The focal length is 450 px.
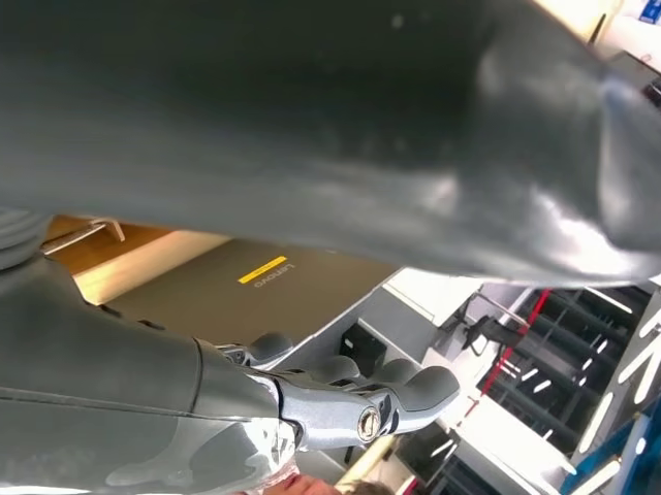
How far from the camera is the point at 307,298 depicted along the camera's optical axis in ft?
1.699

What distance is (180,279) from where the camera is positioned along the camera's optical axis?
570 millimetres

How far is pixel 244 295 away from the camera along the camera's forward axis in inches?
21.02

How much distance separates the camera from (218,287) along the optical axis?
552mm

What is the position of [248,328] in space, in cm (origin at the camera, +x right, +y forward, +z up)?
(-8.8, 48.2, -8.8)

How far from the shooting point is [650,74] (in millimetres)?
1324

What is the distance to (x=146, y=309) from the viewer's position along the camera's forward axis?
0.523m

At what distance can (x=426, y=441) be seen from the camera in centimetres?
309.9

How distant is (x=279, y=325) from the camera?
0.481 meters

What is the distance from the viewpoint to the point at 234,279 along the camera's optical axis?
0.561 meters
